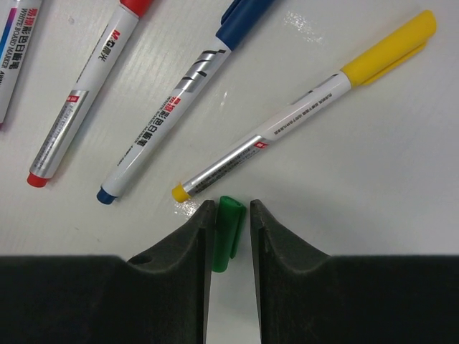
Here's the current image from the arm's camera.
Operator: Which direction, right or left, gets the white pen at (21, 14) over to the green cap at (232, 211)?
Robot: Right
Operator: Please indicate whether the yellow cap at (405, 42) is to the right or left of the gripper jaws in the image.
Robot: Right
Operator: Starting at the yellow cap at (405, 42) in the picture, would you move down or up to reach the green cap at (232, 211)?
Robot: Down
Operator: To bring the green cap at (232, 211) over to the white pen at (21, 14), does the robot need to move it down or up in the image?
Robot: Up
